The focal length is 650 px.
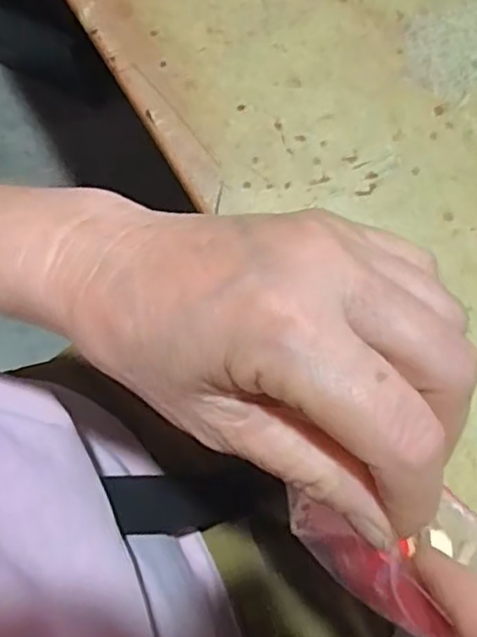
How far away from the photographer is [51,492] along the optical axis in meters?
0.303

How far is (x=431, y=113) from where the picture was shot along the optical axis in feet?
1.025

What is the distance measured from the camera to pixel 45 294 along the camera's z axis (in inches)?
7.94

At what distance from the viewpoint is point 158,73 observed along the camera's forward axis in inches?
12.35

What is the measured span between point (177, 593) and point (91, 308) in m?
0.248

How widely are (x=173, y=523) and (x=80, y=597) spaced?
4.64 inches

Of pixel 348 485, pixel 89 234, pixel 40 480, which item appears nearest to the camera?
pixel 348 485

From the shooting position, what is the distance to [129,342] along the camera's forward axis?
185 millimetres

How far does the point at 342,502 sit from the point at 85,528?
6.57 inches

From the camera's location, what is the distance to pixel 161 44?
0.320 meters

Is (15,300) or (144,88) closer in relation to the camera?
(15,300)

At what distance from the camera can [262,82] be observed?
12.42 inches

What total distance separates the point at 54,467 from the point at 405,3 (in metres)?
0.289

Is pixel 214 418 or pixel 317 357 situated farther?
pixel 214 418

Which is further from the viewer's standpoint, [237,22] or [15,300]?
[237,22]

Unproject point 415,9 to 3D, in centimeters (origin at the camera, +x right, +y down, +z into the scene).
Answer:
(9.1, -15.8, 32.6)

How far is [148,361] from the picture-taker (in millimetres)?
183

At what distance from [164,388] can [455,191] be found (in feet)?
0.623

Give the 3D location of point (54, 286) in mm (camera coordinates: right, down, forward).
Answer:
(-56, -10, 199)

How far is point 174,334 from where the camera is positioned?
175 millimetres

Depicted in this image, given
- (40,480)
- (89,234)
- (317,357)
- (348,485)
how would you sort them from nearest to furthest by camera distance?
(317,357), (348,485), (89,234), (40,480)

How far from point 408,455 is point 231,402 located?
0.169 feet

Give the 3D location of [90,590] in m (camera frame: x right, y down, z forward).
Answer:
(-0.065, 0.119, 0.294)
